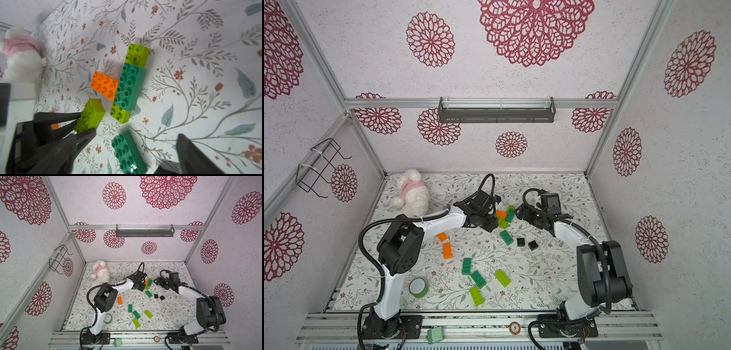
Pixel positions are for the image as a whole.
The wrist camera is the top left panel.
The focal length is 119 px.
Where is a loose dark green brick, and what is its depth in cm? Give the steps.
Position in the image: (129, 157)
Opposite edges: (119, 161), (139, 151)
Span in the image = √((139 − 119)² + (161 − 151)²) = 22 px
Physical span ≈ 3.7 cm
Distance from the camera = focal length × physical span / span in the image = 119 × 3.7 / 22 = 20.0 cm
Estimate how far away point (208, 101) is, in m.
0.150
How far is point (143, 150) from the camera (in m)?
0.197
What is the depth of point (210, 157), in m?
0.143
